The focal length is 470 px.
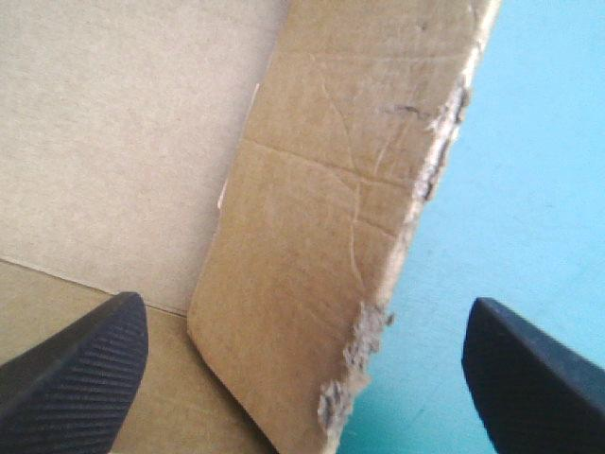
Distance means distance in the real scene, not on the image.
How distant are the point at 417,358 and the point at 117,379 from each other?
17.5 centimetres

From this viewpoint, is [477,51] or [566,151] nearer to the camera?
[477,51]

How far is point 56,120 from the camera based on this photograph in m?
0.23

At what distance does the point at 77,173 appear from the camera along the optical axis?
23.0cm

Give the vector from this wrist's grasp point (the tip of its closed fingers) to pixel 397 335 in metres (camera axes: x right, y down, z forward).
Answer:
(0.048, 0.035, 0.119)

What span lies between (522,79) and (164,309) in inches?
8.24

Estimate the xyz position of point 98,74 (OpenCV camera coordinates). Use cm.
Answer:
(-9.7, -6.3, 22.6)

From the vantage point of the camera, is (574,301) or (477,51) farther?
(574,301)

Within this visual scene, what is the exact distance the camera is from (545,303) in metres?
0.24

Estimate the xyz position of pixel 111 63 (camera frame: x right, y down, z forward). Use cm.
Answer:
(-9.1, -6.8, 22.6)

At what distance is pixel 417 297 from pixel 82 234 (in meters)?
0.17

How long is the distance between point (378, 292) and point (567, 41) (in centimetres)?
18.1

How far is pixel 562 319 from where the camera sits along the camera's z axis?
9.43 inches

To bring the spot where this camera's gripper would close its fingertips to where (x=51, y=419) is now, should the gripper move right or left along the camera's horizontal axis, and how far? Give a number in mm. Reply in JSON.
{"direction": "left", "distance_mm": 43}

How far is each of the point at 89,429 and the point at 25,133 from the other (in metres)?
0.18

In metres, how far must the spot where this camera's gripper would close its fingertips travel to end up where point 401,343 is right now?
0.14

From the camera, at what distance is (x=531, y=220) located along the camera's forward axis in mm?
235

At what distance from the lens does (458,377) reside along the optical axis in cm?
24.2

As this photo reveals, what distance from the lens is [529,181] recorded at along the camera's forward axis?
0.23m

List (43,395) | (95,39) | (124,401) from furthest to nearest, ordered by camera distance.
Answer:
(95,39), (124,401), (43,395)

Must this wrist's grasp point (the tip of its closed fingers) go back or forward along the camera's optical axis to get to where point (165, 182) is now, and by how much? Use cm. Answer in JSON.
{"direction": "forward", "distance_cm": 10.9}

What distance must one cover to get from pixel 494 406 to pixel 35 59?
0.779ft

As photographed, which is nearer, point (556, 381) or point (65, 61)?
point (556, 381)

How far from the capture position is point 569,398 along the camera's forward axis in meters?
0.08

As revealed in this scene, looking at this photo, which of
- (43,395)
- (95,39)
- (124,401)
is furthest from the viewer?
(95,39)

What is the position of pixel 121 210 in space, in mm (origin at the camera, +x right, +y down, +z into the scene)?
(-89, 3, 232)

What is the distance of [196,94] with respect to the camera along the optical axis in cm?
22.9
